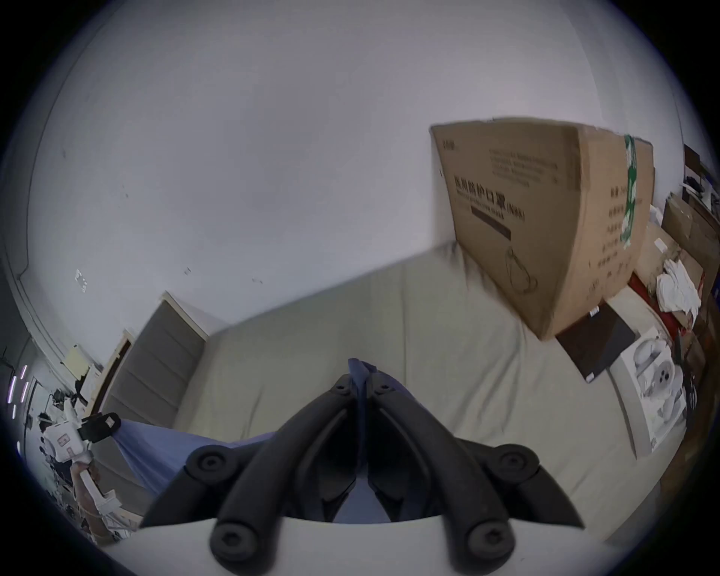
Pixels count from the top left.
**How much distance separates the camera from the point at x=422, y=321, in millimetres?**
Approximately 630 mm.

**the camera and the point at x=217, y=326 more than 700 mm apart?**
Yes.

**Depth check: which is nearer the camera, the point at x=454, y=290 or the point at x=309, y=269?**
The point at x=454, y=290.

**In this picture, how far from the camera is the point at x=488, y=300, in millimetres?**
Approximately 589 mm.

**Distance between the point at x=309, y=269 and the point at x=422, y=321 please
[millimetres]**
Approximately 545 mm.

